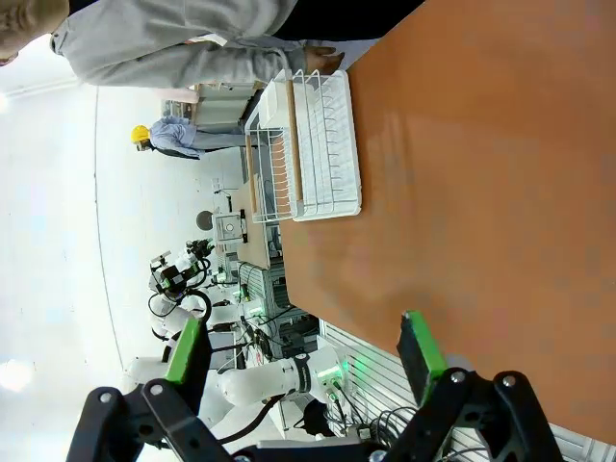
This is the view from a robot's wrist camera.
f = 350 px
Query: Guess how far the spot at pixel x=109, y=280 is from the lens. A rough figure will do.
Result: 16 ft, roughly.
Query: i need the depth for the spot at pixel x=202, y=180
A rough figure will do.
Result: 18 ft.
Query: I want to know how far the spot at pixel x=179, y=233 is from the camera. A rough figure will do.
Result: 18 ft.
